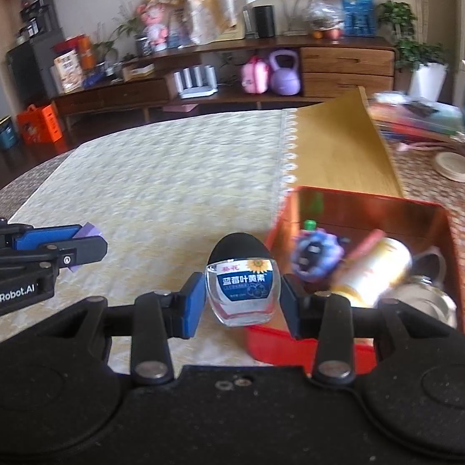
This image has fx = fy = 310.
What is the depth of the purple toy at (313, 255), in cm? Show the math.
Physical size ≈ 4.4 cm
Edge pixels: (294, 246), (336, 267)
Apparent size = sqrt((336 - 294)^2 + (267 - 246)^2) = 47 px
Depth = focal length * physical size / apparent size = 310 * 4.4 / 47 = 29.0 cm
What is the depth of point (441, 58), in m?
1.279
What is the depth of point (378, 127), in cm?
52.8
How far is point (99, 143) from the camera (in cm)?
69.1
